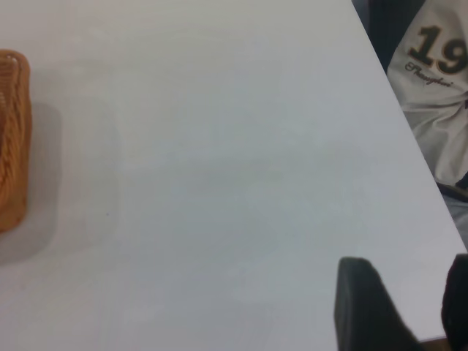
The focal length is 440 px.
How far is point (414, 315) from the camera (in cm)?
42.1
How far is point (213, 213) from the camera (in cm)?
47.2
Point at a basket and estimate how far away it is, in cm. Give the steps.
Location: (15, 102)
Edges: (16, 53), (16, 225)
Size in the image = 225 - 53 = 172 px
Actual size ≈ 17.8 cm
Distance from the camera = focal length * actual size / size in the image = 440 * 17.8 / 172 = 45.5 cm
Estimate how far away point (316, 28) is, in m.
0.619
